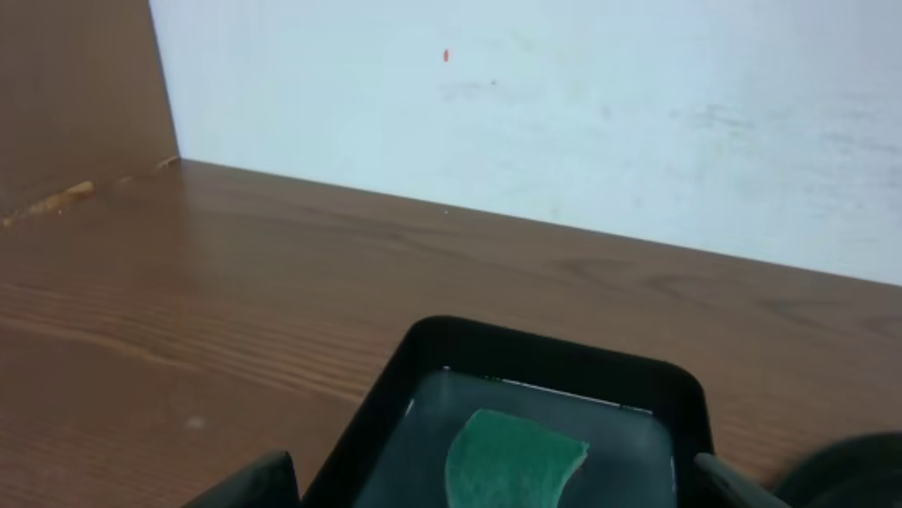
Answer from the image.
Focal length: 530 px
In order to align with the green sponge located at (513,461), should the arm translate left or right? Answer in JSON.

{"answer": "right"}

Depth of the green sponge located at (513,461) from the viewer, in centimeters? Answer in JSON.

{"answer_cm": 27.3}

